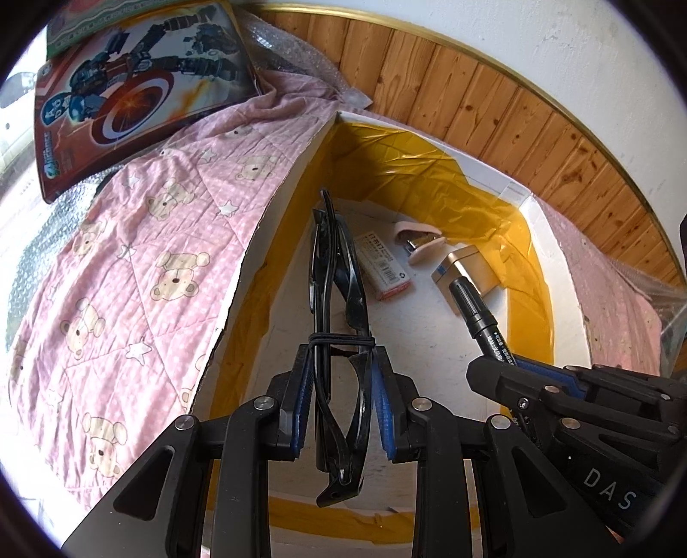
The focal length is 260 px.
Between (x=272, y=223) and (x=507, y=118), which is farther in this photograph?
(x=507, y=118)

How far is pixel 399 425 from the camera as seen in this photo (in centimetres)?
7.1

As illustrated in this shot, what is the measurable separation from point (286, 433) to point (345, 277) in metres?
0.07

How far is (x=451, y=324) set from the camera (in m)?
0.25

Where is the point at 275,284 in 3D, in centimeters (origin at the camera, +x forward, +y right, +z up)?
(19.0, -4.7, 0.0)

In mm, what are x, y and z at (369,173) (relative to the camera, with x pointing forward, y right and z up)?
(255, 31, 114)

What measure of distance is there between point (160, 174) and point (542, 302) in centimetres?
45.3

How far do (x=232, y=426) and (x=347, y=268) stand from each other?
8.2 centimetres

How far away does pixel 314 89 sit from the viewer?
443mm

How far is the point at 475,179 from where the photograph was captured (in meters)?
0.23

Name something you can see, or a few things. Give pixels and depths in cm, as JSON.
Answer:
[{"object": "white cardboard box", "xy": [275, 206], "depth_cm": 13.5}, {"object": "wooden wall panel", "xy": [494, 112], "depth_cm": 39.0}]

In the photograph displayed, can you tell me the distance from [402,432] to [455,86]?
1.920ft

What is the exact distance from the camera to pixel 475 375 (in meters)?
0.11

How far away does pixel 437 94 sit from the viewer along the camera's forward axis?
41.6 centimetres

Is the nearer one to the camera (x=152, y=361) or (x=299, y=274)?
(x=152, y=361)

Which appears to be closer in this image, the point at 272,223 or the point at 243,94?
the point at 272,223

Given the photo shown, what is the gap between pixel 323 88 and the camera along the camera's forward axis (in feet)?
1.46

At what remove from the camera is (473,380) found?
0.11m
